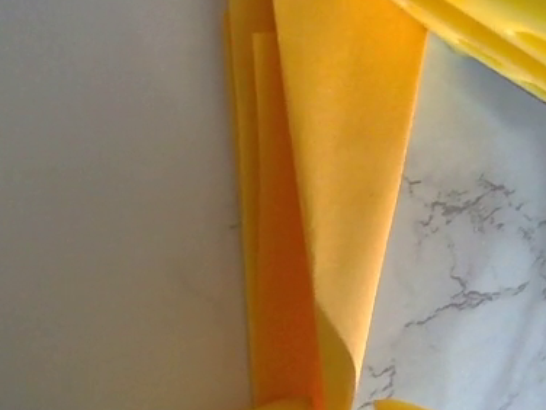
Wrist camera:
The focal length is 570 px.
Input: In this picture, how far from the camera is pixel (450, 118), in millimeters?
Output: 103 mm.
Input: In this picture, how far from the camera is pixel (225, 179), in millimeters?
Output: 76 mm.
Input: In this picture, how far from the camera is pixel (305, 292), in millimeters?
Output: 84 mm.
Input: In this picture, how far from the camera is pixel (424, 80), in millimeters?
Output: 96 mm.
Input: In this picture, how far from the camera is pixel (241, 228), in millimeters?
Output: 78 mm.
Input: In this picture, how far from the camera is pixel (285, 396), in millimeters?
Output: 86 mm.
